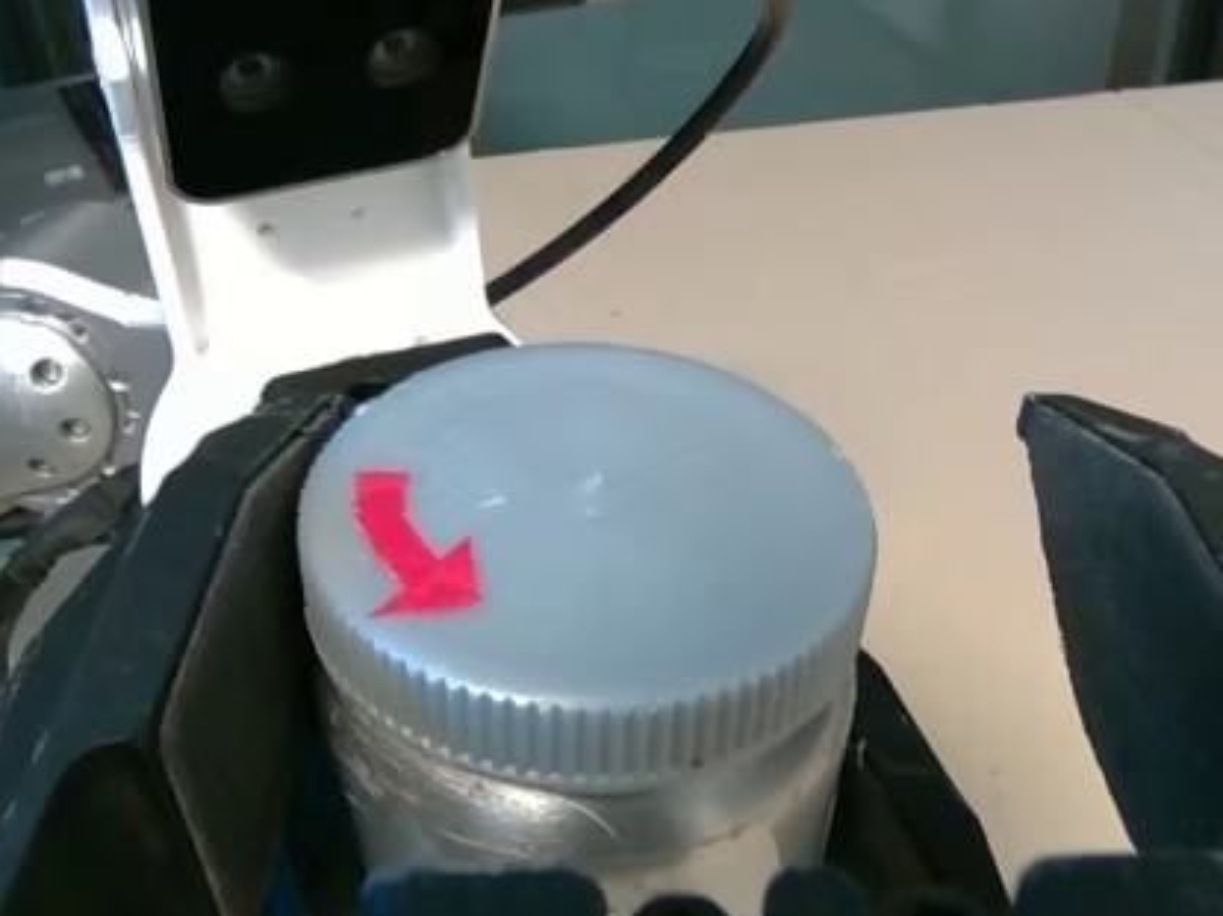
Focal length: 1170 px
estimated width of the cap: 0.05m
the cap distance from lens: 0.10m
